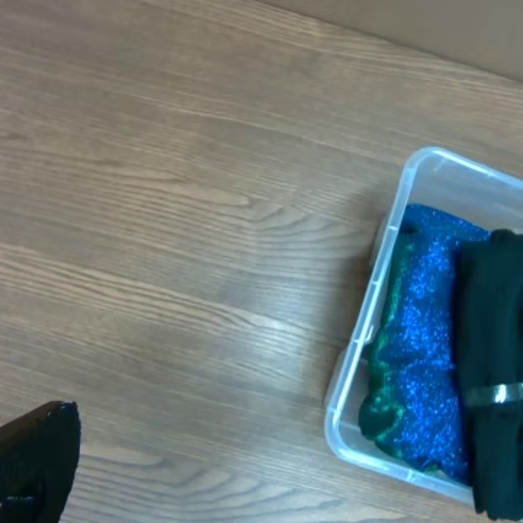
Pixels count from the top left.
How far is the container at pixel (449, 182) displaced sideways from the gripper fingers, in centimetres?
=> 13.7cm right.
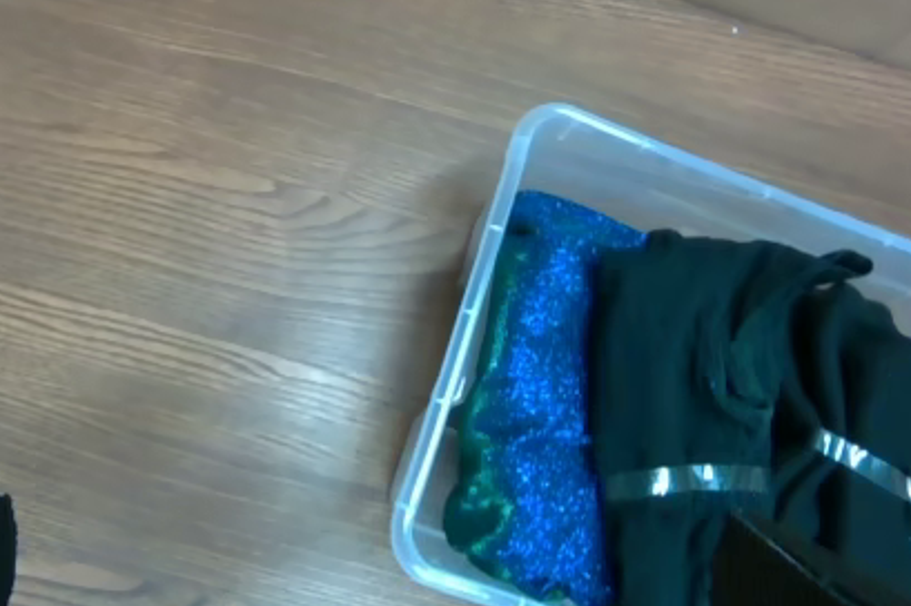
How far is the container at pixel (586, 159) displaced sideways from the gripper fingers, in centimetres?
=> 14.0cm right.
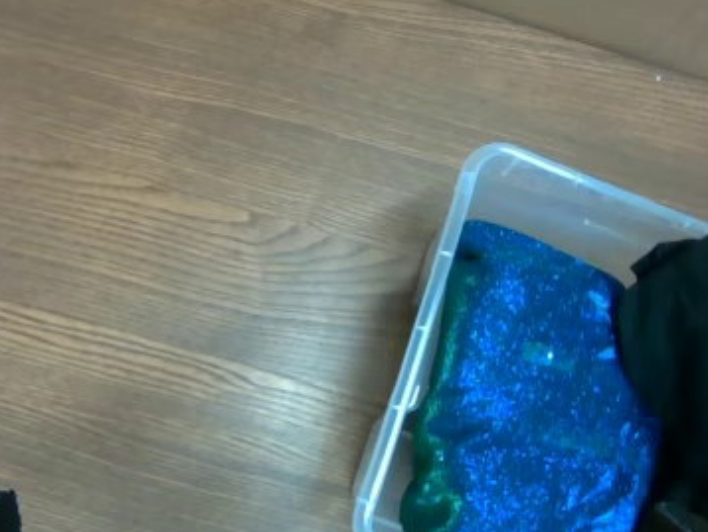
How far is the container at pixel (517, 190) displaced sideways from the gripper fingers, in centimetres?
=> 13.2cm right.
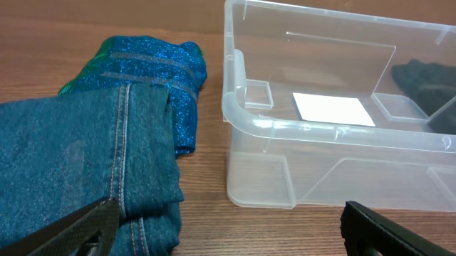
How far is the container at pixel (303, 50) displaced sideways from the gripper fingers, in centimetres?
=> 12.1cm right.
